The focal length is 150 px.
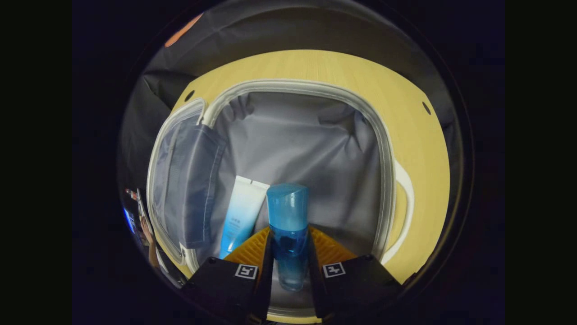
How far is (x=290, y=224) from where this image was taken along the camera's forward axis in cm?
11.4

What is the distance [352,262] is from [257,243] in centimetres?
7.4

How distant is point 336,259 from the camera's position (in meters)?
0.08

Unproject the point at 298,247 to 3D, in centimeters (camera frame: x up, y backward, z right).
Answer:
(-6.9, -11.3, 1.0)

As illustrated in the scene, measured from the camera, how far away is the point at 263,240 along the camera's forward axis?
0.11 meters

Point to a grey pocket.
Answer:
(185, 180)

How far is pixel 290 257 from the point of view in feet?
0.36

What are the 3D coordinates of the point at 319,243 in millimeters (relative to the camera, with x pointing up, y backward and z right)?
(-62, -106, 26)

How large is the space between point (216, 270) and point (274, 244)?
0.06m

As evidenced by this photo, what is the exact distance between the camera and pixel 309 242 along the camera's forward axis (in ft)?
0.37

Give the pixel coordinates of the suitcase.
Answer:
[293, 85]

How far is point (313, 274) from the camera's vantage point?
71 mm

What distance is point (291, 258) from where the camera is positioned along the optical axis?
0.365 ft

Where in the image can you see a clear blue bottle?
(288, 212)

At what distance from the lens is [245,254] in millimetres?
89
